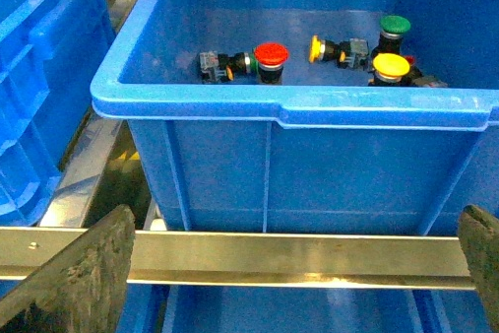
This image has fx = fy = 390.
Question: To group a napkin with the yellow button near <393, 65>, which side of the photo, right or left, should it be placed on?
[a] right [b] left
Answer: a

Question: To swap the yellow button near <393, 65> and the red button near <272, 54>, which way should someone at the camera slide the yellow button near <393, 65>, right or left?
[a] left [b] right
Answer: a

